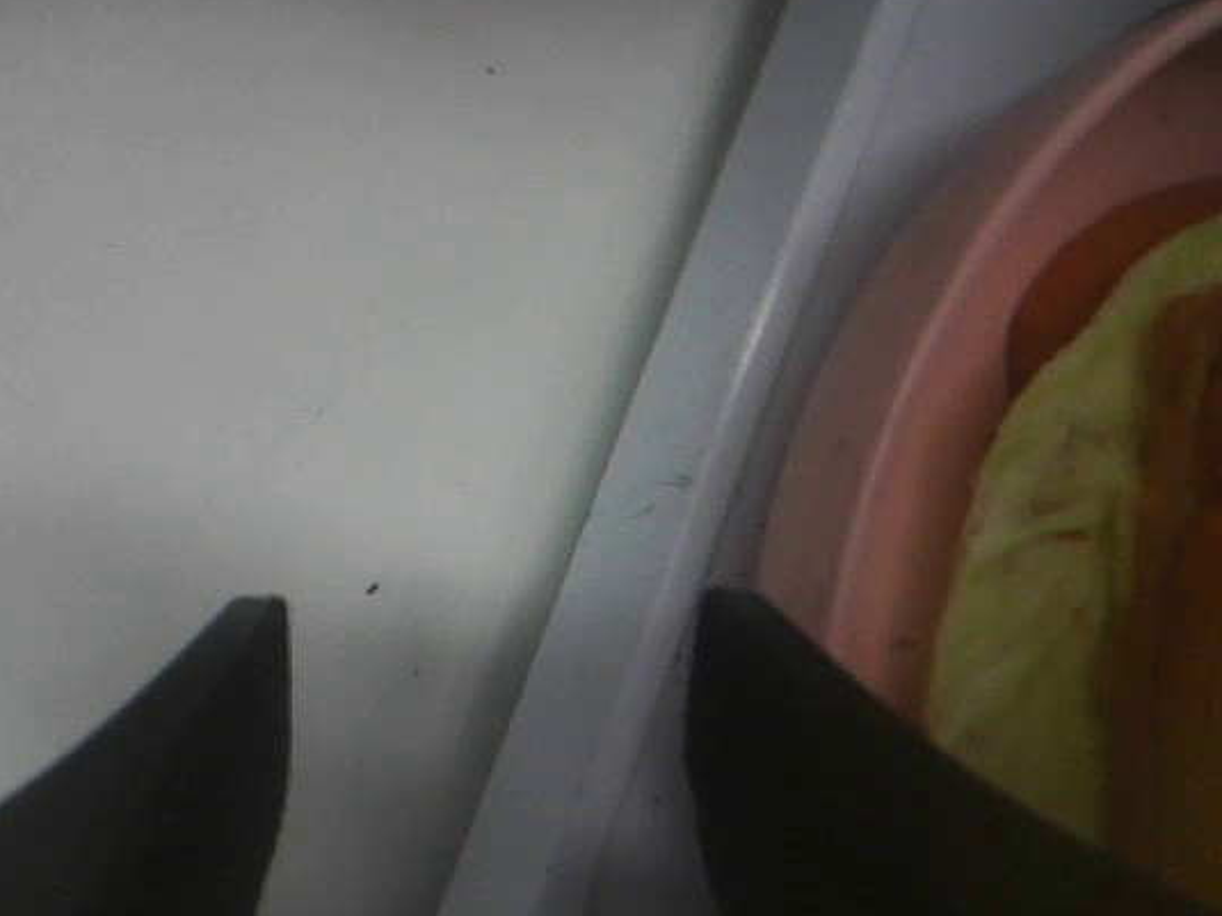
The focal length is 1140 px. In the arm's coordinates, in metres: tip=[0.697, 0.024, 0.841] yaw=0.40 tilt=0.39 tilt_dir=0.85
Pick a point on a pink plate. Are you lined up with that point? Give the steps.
Pink plate: pixel (910, 400)
Where the gripper would land: (293, 452)
Gap right in the picture ≈ 0.068 m
Gap up in the picture ≈ 0.022 m
Picture right, in the arm's axes = (cos(yaw), sin(yaw)) = (cos(0.40), sin(0.40)) = (0.921, 0.389)
Picture up, in the arm's axes = (-sin(yaw), cos(yaw)) = (-0.389, 0.921)
Move = gap right · picture right + gap up · picture up = 0.068 · (0.921, 0.389) + 0.022 · (-0.389, 0.921) = (0.054, 0.047) m
Target = tip + move = (0.697, 0.024) + (0.054, 0.047) = (0.751, 0.071) m
Distance to move = √(0.054² + 0.047²) = 0.072 m
Lined up (within 0.02 m)? 0.072 ≥ 0.02, so no
